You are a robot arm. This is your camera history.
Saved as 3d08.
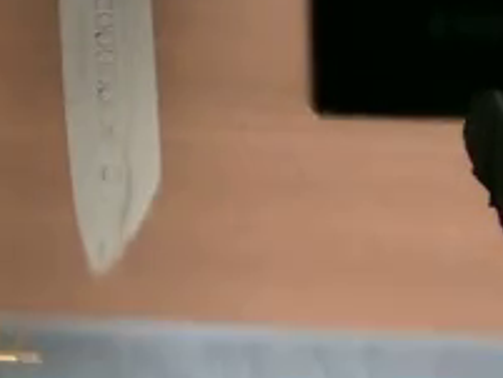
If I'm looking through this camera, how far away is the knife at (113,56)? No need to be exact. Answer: 14 inches.
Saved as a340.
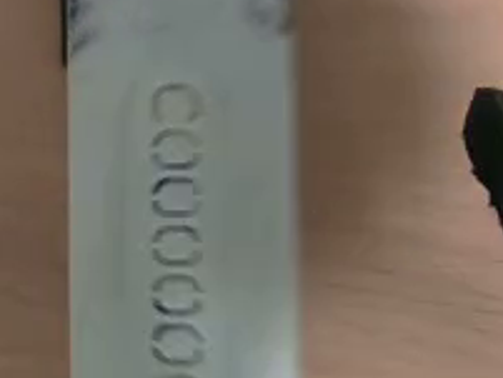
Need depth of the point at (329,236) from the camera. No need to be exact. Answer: 7 inches.
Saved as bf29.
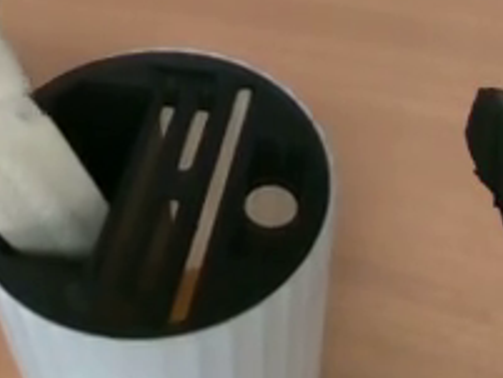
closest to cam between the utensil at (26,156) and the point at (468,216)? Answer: The utensil at (26,156).
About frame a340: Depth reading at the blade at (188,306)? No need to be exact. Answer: 6 inches.
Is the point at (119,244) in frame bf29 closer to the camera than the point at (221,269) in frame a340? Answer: No.
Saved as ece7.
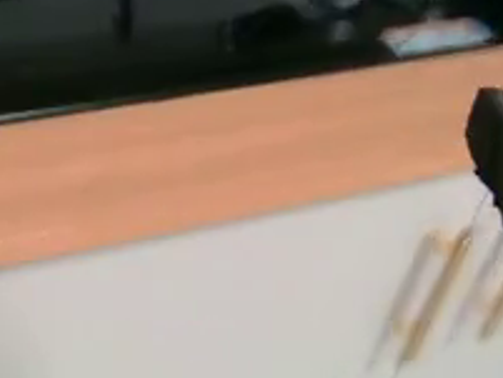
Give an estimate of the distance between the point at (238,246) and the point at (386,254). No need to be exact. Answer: 5 inches.
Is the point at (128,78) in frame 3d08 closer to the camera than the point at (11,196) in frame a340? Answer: No.
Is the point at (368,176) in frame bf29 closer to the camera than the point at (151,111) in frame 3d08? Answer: No.
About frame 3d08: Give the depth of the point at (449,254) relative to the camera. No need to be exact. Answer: 15 inches.
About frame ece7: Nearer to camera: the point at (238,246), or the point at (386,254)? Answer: The point at (238,246).
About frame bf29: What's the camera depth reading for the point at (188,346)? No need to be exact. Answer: 12 inches.
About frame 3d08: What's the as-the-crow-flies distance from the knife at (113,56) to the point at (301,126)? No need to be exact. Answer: 4 inches.
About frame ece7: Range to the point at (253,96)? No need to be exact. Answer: 21 inches.
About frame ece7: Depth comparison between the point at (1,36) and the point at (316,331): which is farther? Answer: The point at (316,331).
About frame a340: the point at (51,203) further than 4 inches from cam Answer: Yes.
